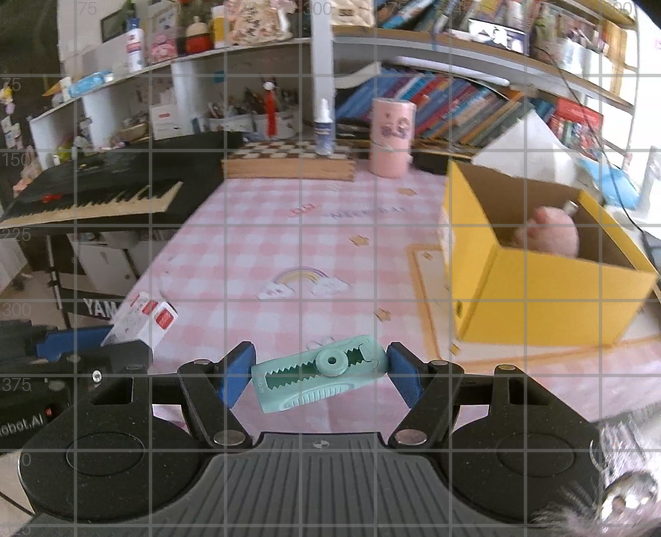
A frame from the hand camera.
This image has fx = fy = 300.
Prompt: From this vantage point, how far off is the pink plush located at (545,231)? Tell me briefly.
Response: It's about 30.4cm away.

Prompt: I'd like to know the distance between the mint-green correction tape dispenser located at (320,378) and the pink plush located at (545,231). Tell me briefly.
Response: The distance is about 34.9cm.

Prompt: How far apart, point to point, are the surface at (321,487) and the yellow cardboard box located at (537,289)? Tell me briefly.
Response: I get 26.3cm.

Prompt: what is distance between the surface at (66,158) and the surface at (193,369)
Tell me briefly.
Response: About 129.2cm apart.

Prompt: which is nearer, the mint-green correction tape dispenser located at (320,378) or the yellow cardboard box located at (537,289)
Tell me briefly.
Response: I'd say the mint-green correction tape dispenser.

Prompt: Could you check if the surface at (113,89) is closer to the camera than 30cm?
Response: No

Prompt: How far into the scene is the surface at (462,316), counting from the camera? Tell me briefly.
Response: Depth: 27.9cm.

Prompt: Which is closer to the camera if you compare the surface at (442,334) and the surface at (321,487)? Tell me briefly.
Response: The surface at (321,487).

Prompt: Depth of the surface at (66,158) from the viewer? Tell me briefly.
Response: Depth: 83.6cm.

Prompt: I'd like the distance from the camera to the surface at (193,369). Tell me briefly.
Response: Close to 8.8cm.

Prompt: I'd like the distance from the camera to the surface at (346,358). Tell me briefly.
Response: Its depth is about 11.9cm.

